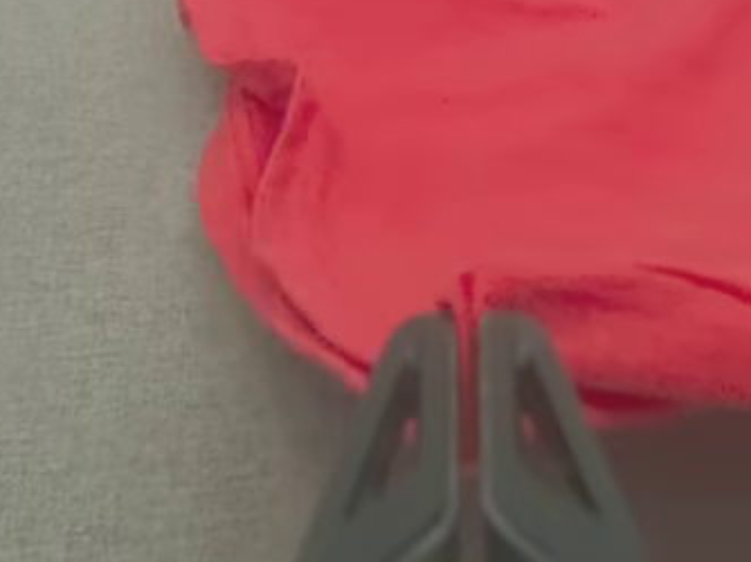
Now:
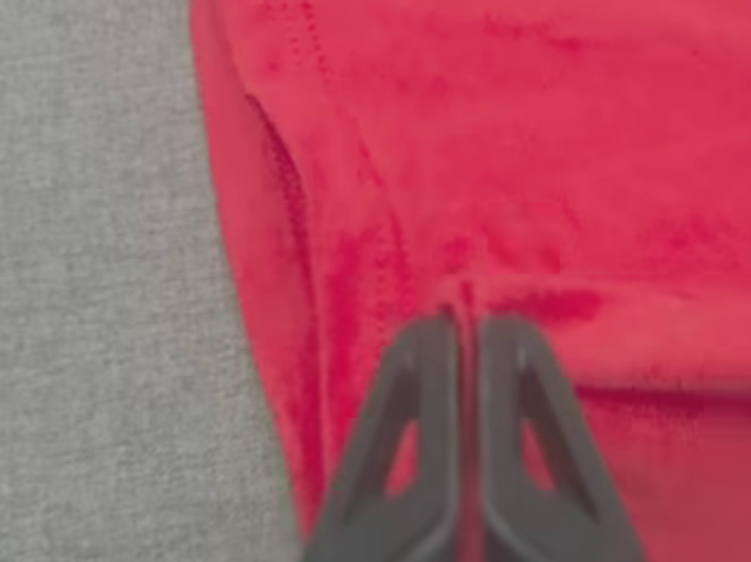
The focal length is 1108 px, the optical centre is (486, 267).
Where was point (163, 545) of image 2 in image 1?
out of view
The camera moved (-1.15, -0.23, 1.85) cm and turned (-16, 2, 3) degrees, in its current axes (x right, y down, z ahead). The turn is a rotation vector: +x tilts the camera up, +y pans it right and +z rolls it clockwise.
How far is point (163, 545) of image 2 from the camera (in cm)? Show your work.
In image 1: out of view, so can't triangulate
Depth: about 17.1 cm
